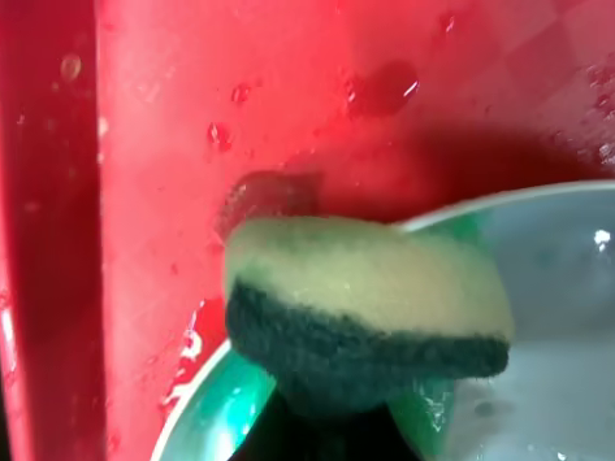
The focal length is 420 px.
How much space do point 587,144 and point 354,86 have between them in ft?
0.17

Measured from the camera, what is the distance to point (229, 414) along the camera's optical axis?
0.10 meters

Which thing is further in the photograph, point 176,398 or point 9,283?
point 176,398

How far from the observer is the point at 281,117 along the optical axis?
0.271ft

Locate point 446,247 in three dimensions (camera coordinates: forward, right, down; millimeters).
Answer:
(82, 27, 3)

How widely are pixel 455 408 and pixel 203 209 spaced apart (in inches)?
3.02

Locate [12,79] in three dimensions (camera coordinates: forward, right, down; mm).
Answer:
(69, -46, -24)

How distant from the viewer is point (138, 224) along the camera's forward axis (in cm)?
9.0

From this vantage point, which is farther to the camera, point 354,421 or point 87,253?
point 87,253

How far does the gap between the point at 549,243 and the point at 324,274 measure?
0.171 feet

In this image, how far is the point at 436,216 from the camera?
0.09 metres

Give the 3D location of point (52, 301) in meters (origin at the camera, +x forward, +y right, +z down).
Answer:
(0.087, -0.051, 0.014)

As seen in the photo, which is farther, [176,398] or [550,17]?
[176,398]

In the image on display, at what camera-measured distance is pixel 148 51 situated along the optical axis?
7.8cm

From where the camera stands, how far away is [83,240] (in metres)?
0.09

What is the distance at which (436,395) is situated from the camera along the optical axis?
0.325 feet

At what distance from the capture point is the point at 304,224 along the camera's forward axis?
0.272ft

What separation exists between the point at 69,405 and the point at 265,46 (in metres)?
0.09

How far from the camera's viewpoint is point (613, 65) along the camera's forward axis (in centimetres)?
8.0

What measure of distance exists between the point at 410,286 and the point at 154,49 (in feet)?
0.21

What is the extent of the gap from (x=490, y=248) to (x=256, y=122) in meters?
0.06
